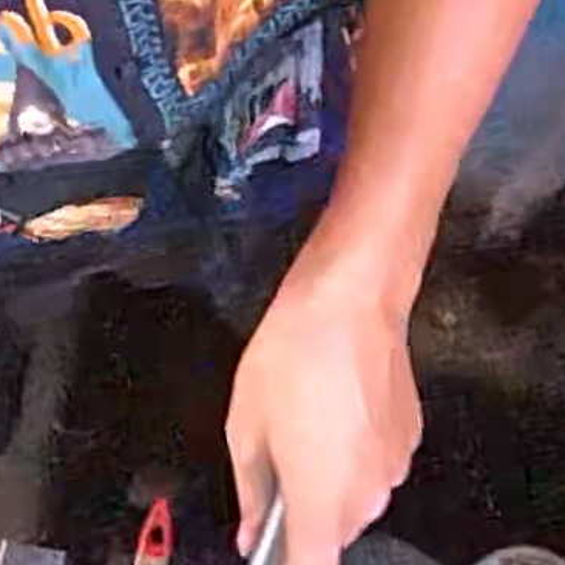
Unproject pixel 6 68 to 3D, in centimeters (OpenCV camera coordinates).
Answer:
(-10.3, -7.9, 36.4)

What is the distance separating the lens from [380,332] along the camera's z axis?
0.414 meters

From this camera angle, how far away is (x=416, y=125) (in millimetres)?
406

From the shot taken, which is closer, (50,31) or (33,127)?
(50,31)

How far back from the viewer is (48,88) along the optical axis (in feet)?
1.239

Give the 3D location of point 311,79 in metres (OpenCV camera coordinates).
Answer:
(0.015, -0.110, 0.547)

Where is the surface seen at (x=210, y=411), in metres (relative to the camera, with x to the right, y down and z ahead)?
(-0.048, 0.085, 0.681)

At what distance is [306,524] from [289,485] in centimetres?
1.7

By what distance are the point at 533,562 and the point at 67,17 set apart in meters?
0.497

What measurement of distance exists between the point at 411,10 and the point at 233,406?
179 mm

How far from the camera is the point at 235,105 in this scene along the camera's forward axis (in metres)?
0.523

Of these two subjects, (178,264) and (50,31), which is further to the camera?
(178,264)

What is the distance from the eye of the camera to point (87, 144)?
0.430m

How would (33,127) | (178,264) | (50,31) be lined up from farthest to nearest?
(178,264) → (33,127) → (50,31)

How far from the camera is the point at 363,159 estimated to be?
1.374ft

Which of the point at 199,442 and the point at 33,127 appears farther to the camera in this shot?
the point at 199,442

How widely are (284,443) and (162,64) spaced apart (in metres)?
0.161

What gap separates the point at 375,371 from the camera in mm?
419

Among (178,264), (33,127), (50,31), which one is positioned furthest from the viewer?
(178,264)

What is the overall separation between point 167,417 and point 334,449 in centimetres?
28.7

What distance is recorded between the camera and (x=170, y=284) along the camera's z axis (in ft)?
2.198

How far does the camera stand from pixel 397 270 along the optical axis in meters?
0.413

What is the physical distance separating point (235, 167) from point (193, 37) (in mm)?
183
